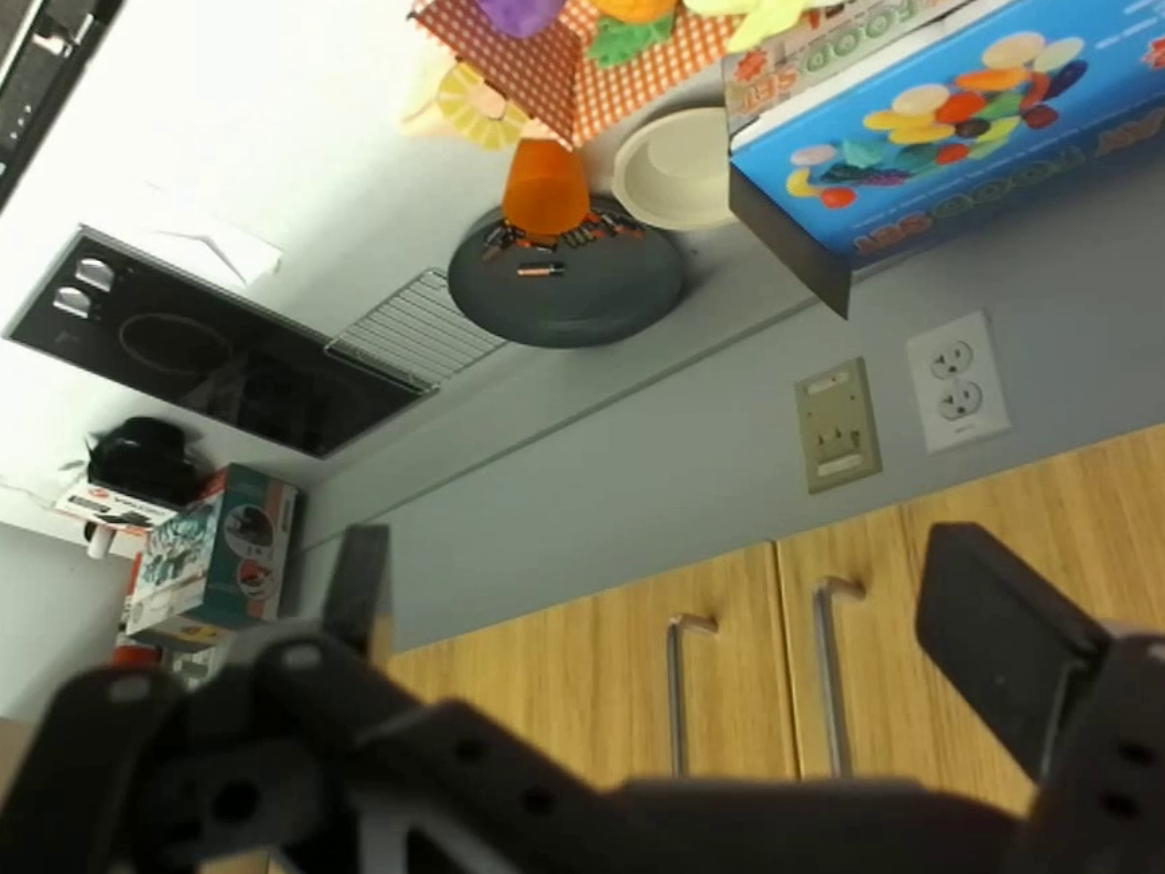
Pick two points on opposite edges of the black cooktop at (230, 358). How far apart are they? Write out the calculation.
Real size ≈ 49.0 cm
Edges: (45, 285), (385, 420)
Size in the image = √((385 − 45)² + (420 − 285)²) = 366 px
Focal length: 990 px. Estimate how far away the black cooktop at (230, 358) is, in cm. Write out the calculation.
Distance from the camera = focal length × real size ÷ size in the image = 990 × 49.0 ÷ 366 = 132.5 cm
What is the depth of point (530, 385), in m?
1.285
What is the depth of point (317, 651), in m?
0.117
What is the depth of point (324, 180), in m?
1.009
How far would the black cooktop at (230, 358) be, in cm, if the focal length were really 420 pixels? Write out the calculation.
Distance from the camera = focal length × real size ÷ size in the image = 420 × 49.0 ÷ 366 = 56.2 cm
